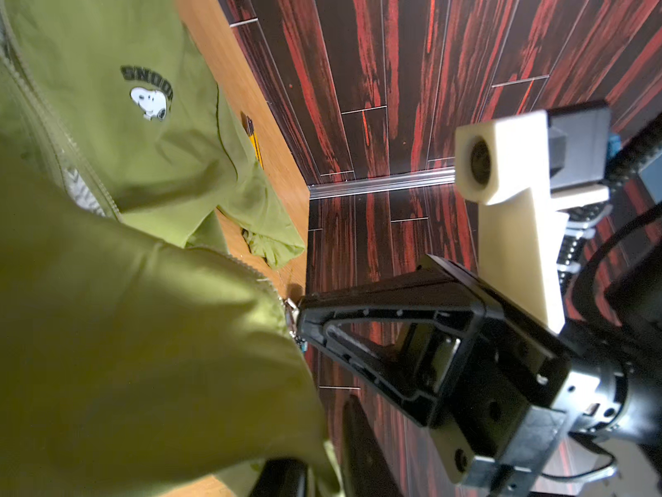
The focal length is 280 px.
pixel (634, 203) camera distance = 76.6 centimeters
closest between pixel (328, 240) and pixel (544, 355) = Pixel (544, 355)
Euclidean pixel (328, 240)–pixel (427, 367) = 78.2 centimeters
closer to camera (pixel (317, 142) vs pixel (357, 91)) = Pixel (357, 91)
